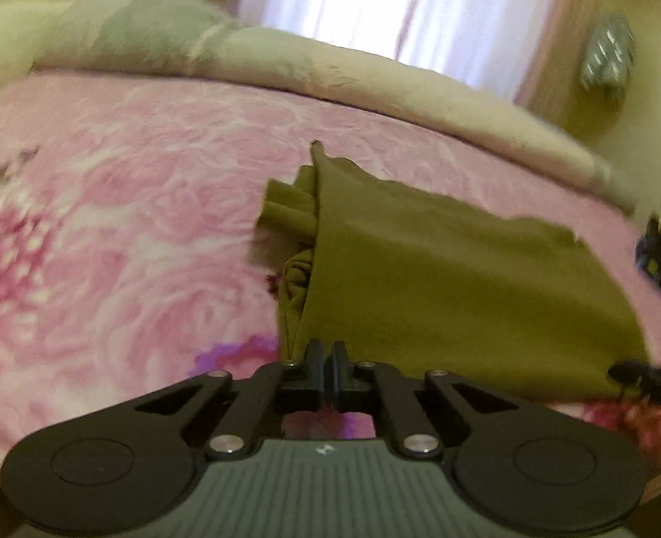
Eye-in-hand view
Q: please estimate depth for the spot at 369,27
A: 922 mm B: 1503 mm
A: B: 1503 mm
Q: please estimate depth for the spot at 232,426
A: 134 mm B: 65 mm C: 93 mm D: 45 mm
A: B: 65 mm
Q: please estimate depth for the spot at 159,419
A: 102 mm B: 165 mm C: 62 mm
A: C: 62 mm
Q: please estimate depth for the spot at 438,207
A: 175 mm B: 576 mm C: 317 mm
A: C: 317 mm
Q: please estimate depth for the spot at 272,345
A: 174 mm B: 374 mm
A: A: 174 mm
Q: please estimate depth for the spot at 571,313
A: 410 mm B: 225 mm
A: B: 225 mm
